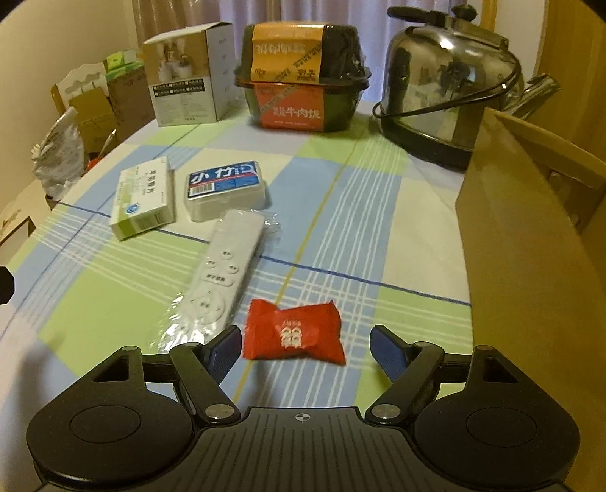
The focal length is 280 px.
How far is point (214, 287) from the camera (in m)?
0.21
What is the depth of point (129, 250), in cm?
25.9
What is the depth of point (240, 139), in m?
0.40
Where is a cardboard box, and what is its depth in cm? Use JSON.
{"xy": [190, 64], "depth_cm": 36.0}
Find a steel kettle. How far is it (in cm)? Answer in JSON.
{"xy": [447, 69], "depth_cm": 26.5}
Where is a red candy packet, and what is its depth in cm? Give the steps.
Position in the image: (306, 330)
Opposite edges: (245, 327), (339, 333)
Apparent span = √((339 - 245)² + (333 - 327)²) = 94 px
Physical span ≈ 6.7 cm
Distance = focal length × physical span / apparent span = 280 × 6.7 / 94 = 20.0 cm
